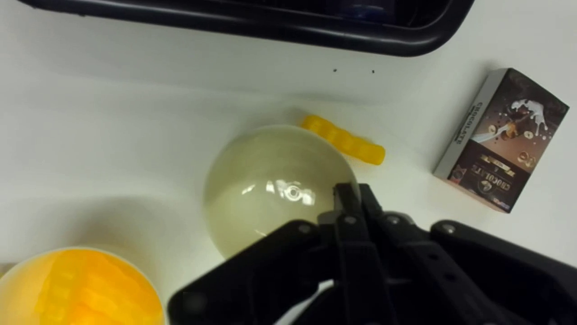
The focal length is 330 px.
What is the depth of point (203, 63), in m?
0.185
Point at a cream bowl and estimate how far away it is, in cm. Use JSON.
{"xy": [270, 208], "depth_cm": 18.1}
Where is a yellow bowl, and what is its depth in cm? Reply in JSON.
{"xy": [27, 284], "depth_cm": 16.0}
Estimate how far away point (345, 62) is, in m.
0.196
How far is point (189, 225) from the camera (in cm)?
19.6
